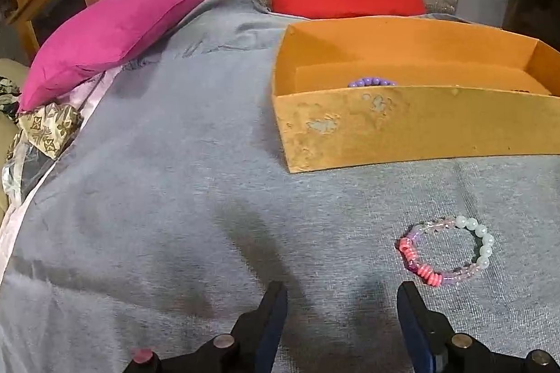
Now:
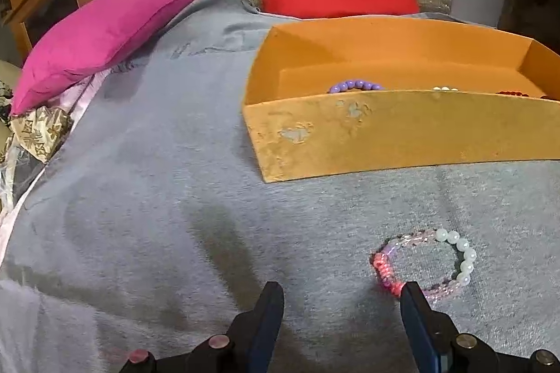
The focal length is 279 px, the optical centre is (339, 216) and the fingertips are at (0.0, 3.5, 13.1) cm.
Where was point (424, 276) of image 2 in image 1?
[446, 260]
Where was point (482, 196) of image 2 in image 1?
[495, 187]
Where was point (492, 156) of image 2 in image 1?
[504, 150]
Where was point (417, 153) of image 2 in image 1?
[435, 146]
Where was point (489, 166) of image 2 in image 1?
[501, 160]
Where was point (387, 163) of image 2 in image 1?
[407, 155]
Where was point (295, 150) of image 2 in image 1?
[321, 141]
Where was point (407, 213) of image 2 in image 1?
[427, 201]
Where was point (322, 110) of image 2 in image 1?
[349, 103]
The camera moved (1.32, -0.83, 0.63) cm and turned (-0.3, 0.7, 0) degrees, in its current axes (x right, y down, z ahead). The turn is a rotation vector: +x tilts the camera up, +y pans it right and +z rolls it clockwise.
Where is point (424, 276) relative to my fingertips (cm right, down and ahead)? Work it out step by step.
In image 1: (446, 260)
Lens distortion: too large to triangulate
Depth by eye: about 14.6 cm
Right of the camera: about 4.6 cm
Down from the camera: about 3.3 cm
From the fingertips = (right, down, depth) - fingertips = (4.6, 3.3, 14.6) - (0.0, 3.5, 13.1) = (4.6, -0.2, 1.5) cm
Between the fingers? maybe
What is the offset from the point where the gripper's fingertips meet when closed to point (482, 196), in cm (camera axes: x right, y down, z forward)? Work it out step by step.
In image 1: (495, 187)
Lens distortion: too large to triangulate
Depth by eye: about 17.5 cm
Right of the camera: about 9.8 cm
Down from the camera: about -1.4 cm
From the fingertips = (right, down, depth) - fingertips = (9.8, -1.4, 17.5) - (0.0, 3.5, 13.1) = (9.8, -4.9, 4.4) cm
Between the fingers? no
